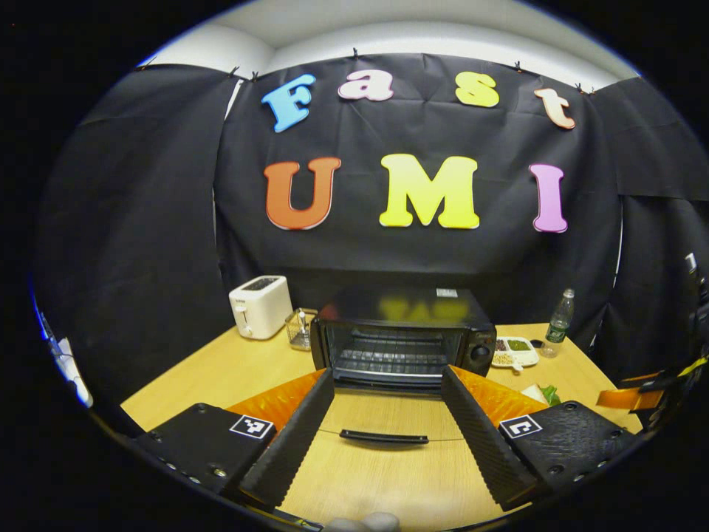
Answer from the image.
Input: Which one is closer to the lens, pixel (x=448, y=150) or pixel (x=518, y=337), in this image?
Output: Pixel (x=518, y=337).
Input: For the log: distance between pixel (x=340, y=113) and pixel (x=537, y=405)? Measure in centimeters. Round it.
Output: 96 cm.
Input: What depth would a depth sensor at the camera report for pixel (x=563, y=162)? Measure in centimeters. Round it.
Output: 51 cm.
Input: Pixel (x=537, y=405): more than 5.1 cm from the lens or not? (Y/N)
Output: Y.
